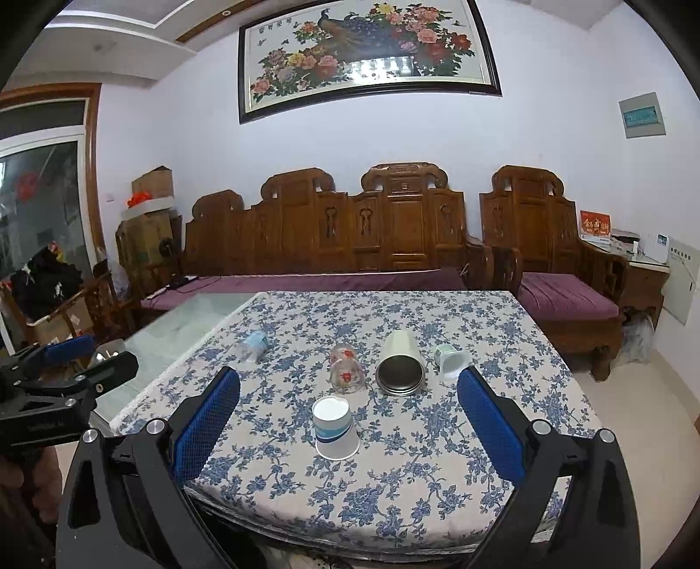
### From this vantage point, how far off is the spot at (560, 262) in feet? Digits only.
4.2

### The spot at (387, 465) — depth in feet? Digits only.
1.1

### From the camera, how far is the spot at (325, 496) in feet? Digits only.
1.0

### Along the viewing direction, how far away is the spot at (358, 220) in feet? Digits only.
5.3

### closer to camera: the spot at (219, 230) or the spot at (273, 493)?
spot at (273, 493)

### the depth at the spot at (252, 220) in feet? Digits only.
5.8

